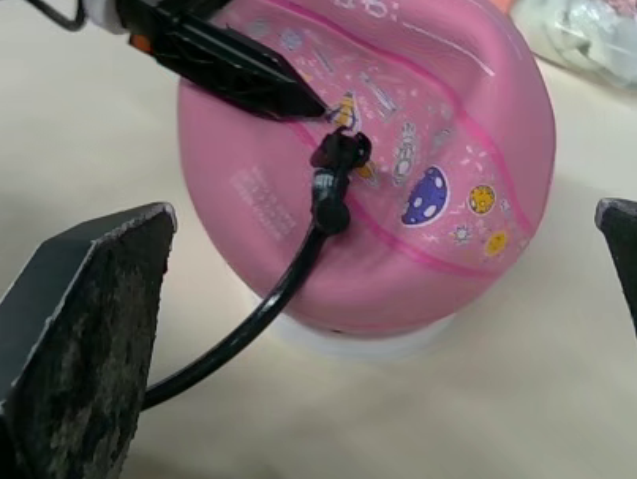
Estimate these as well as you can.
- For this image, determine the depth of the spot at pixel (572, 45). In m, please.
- 0.531 m.
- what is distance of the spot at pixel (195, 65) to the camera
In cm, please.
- 25.0 cm.
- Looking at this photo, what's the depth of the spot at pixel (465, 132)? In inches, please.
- 8.3 in.
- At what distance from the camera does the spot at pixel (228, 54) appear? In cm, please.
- 24.2 cm.
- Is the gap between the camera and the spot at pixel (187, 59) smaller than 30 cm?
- Yep.
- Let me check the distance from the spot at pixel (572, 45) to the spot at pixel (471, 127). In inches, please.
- 15.3 in.
